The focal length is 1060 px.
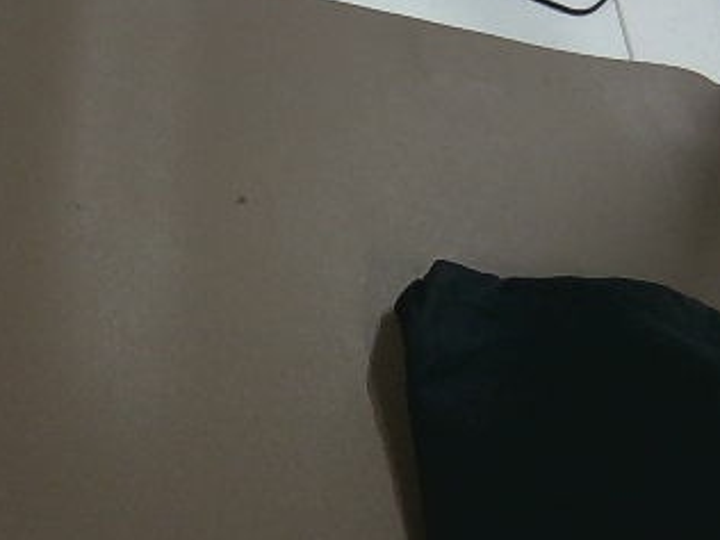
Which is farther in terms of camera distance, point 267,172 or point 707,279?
point 707,279

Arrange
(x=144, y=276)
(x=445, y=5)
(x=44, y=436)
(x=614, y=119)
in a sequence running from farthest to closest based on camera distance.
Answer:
(x=445, y=5) → (x=614, y=119) → (x=144, y=276) → (x=44, y=436)

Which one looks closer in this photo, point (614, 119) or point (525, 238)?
point (525, 238)

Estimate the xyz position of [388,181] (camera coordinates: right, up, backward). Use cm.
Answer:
(1.1, 3.5, -41.6)

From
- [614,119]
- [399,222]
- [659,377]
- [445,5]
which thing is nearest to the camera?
[659,377]

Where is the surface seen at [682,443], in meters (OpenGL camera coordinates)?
(0.110, -0.059, -0.378)

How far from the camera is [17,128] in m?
0.366

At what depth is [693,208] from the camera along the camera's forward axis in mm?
470

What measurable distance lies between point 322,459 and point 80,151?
0.137 m

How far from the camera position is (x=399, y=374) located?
1.225 feet

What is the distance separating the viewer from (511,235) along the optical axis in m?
0.425

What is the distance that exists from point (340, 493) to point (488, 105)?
0.193 meters

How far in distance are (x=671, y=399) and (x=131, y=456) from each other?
18.6 cm

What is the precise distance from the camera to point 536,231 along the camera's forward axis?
43.1 centimetres

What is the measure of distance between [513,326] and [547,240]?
5.3 centimetres

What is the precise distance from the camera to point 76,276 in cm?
34.6

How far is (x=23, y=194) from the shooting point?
354mm

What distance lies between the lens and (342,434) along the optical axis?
0.353m

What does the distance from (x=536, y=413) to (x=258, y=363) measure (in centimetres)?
10.0

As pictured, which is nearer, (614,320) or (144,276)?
(144,276)

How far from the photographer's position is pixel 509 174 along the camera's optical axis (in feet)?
1.450

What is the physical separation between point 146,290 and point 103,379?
0.036 metres

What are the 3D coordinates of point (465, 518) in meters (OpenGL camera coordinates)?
(0.033, -0.079, -0.348)
